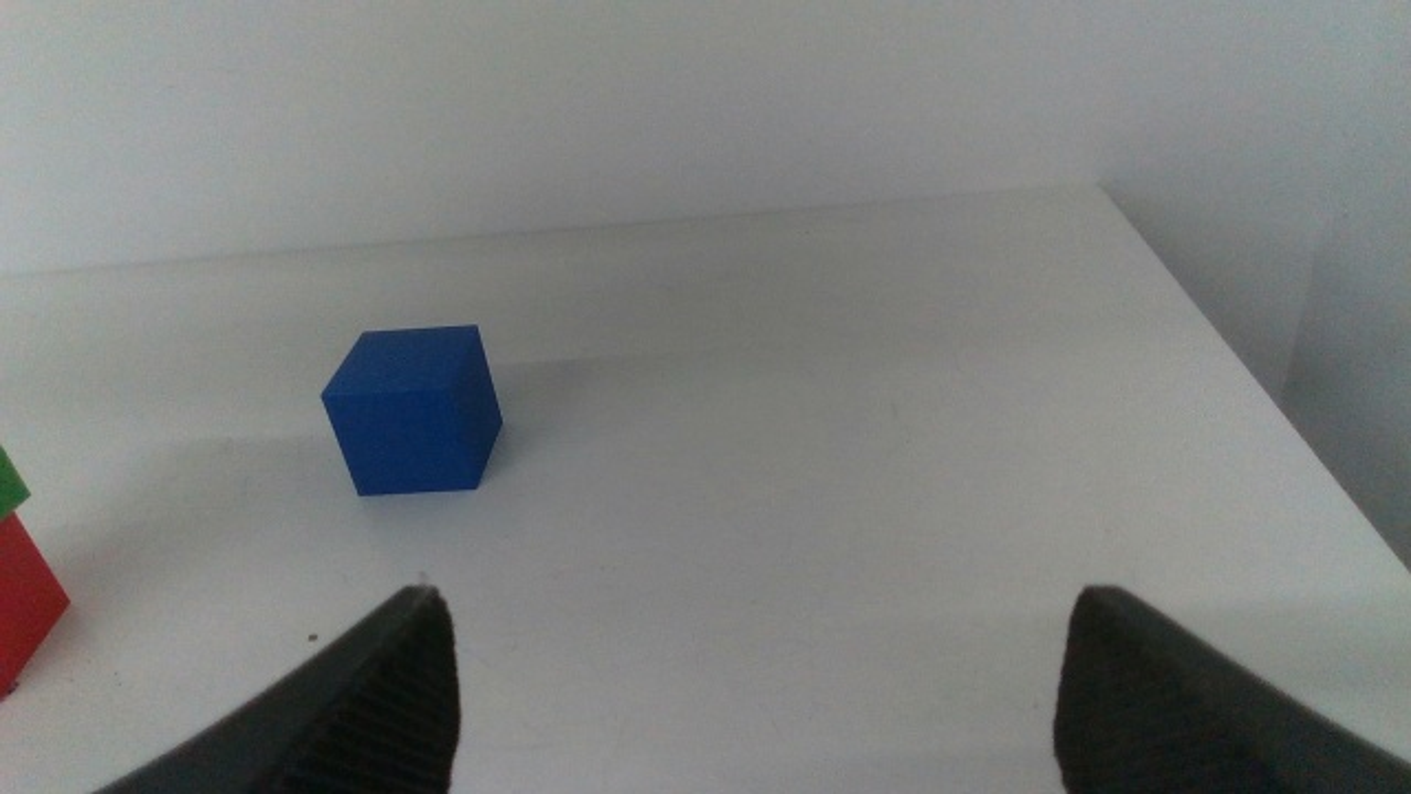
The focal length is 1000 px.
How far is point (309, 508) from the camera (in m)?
0.416
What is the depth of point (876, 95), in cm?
60.6
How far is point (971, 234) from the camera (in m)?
0.589
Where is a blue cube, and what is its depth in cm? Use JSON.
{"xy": [413, 413], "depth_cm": 39.5}
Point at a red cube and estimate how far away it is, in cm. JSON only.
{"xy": [25, 596], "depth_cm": 35.4}
